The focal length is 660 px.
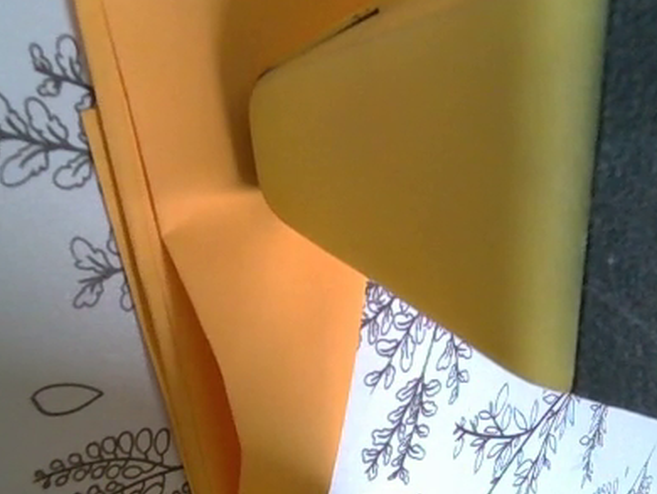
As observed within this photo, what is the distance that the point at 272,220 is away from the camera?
0.261ft

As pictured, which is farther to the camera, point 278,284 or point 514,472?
point 514,472

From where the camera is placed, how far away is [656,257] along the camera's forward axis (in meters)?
0.048

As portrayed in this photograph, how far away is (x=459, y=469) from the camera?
11.6 centimetres

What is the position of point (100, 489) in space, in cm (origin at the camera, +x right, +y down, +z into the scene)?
(-2.5, 2.6, 6.9)

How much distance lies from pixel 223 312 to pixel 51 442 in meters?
0.023

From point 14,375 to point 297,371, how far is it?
0.114 feet

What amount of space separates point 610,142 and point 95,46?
0.047 metres

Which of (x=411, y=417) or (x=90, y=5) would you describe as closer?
(x=90, y=5)

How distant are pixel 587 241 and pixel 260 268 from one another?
0.040 metres

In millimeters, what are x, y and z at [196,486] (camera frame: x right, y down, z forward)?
(-16, 29, 77)

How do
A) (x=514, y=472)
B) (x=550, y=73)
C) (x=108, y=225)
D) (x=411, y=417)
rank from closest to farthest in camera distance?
1. (x=550, y=73)
2. (x=108, y=225)
3. (x=411, y=417)
4. (x=514, y=472)

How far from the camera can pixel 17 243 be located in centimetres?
6.1

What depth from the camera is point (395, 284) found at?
0.064 meters

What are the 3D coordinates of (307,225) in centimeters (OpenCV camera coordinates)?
(-0.2, -0.2, 7.2)

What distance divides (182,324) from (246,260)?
0.035 feet

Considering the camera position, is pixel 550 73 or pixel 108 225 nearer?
pixel 550 73

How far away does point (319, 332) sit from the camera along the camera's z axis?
0.282 ft

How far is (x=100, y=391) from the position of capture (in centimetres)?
6.8

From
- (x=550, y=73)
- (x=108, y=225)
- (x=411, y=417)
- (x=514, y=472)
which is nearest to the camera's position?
(x=550, y=73)

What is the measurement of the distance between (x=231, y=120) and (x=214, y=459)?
4.0 centimetres

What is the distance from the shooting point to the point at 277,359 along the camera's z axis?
3.22 inches

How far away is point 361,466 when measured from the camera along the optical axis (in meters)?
0.098
